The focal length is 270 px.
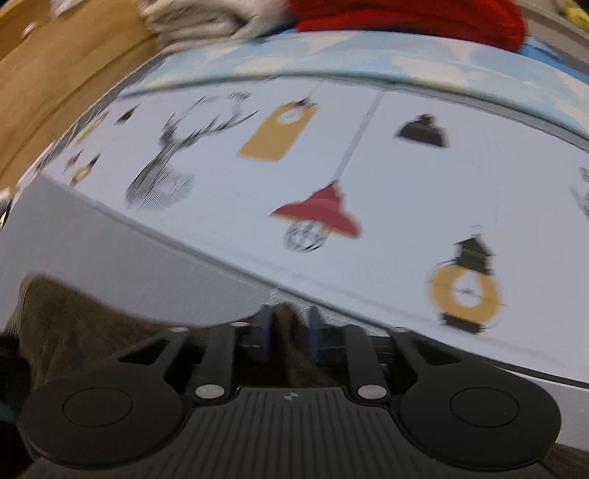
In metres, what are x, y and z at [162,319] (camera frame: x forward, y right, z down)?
(0.222, -0.116, 0.065)

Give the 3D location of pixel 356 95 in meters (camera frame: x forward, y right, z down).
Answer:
(0.348, 0.092, -0.219)

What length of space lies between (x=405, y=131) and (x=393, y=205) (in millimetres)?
121

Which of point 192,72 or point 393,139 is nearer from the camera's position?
point 393,139

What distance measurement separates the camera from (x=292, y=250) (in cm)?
23.4

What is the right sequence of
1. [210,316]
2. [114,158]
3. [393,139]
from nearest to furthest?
[210,316] < [393,139] < [114,158]

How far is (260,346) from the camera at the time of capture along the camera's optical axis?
9.0cm

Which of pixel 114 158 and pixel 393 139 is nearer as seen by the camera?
pixel 393 139

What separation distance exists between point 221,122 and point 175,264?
0.774 ft

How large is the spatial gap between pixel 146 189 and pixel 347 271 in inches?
11.12

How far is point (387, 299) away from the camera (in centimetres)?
19.4

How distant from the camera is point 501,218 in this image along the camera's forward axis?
20.4 centimetres

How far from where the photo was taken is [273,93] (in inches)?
15.32

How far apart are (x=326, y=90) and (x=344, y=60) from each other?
0.115 metres

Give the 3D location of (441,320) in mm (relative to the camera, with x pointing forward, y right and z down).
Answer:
(176, 109, 53)

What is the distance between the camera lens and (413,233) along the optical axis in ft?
0.716

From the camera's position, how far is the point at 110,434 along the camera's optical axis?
0.119 feet

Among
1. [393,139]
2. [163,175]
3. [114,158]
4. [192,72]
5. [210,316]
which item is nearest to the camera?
[210,316]

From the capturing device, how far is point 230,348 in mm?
78

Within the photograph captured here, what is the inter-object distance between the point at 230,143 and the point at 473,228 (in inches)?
11.77

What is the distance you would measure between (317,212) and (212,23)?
75.3cm

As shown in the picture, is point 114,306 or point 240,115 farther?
point 240,115

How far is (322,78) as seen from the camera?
0.391 meters
